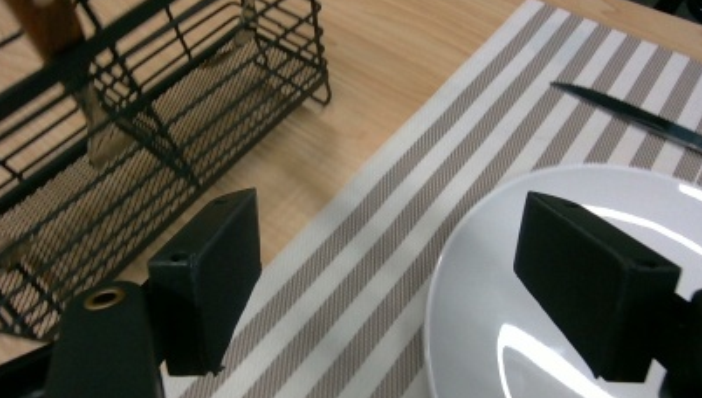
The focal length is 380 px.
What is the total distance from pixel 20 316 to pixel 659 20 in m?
0.458

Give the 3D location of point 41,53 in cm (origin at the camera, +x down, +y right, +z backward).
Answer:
(-4.3, -9.2, -11.2)

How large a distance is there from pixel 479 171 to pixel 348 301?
0.113 meters

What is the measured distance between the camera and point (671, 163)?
0.767 feet

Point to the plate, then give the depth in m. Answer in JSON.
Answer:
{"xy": [538, 336], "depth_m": 0.184}

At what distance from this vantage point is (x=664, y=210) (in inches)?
8.04

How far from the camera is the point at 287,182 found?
23.5 centimetres

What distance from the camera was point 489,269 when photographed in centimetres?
19.7

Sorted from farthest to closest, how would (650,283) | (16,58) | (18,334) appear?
(16,58) → (18,334) → (650,283)

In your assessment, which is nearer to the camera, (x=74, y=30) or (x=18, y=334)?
(x=74, y=30)

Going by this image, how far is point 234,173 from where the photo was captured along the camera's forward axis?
0.239m

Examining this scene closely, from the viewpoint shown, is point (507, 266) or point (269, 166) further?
point (269, 166)

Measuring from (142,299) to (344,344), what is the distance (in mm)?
140

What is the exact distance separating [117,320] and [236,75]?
0.831 feet

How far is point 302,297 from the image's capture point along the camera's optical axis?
199 mm

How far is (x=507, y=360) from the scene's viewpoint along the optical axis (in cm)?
17.9

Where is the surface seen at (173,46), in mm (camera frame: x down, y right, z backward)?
(-123, -143, -303)

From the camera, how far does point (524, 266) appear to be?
0.319 feet
